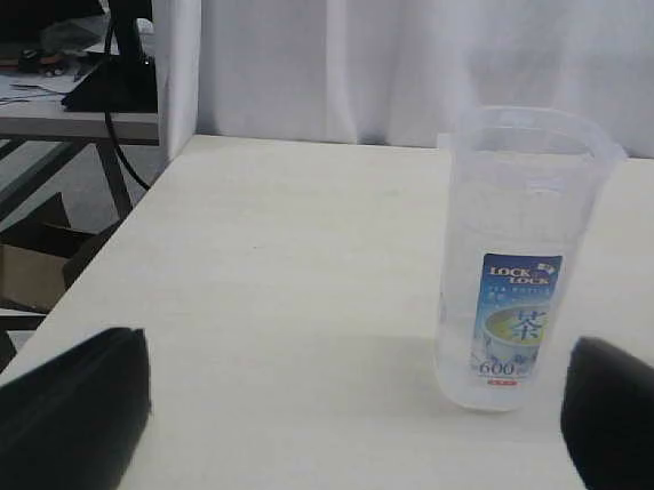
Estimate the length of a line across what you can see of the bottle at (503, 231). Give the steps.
Real size ≈ 17.6 cm
Edge pixels: (441, 386), (553, 111)
Apparent size = √((553 - 441)² + (386 - 111)²) = 297 px
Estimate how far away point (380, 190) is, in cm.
58.3
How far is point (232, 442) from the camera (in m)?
0.321
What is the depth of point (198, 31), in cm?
60.3
